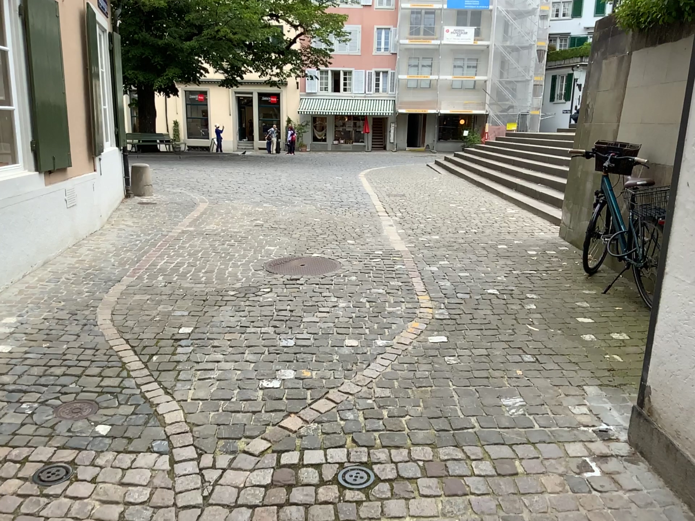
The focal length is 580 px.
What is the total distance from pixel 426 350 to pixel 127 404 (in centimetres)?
172

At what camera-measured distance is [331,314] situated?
414 centimetres

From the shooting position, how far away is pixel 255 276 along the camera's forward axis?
496 centimetres

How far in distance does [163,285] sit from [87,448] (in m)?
2.33

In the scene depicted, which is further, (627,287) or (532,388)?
(627,287)

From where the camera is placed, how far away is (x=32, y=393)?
288 cm

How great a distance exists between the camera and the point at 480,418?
8.91 ft

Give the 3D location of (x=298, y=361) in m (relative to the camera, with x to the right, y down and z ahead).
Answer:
(-0.25, 0.59, 3.38)

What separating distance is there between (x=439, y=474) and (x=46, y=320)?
287 cm

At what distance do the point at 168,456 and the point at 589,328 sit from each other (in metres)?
2.77

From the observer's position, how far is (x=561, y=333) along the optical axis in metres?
3.75

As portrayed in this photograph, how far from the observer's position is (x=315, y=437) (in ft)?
8.52

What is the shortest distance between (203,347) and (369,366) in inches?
40.5

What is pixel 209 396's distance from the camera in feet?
9.63

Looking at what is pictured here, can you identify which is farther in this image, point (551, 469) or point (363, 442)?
point (363, 442)

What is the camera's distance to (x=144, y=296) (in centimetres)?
443

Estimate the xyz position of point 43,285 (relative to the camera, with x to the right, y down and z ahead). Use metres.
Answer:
(-2.38, 0.19, 4.61)

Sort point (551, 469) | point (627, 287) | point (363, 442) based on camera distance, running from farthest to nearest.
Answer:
point (627, 287), point (363, 442), point (551, 469)

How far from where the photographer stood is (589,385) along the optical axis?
118 inches

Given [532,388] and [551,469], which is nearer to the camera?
[551,469]

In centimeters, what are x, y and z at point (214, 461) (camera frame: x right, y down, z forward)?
(-53, 84, 241)

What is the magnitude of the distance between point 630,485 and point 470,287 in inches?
105

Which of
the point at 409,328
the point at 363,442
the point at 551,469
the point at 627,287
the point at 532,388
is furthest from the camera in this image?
the point at 627,287
